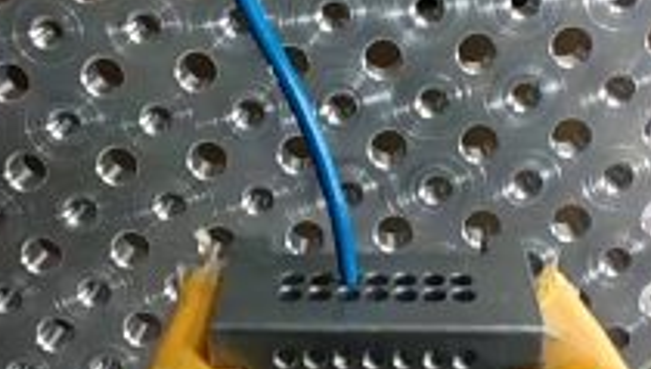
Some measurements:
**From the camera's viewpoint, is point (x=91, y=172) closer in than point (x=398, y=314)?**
No

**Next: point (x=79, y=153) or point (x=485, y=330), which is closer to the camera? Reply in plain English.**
Point (x=485, y=330) is nearer.

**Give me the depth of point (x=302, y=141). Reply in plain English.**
Roughly 8.2 in.

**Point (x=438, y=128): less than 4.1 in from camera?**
No

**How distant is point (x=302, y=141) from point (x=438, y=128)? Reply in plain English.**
My estimate is 1.2 in.

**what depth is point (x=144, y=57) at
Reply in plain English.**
Around 7.9 in.

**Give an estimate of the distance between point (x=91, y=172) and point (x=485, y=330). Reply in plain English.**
Roughly 4.8 in in a straight line.

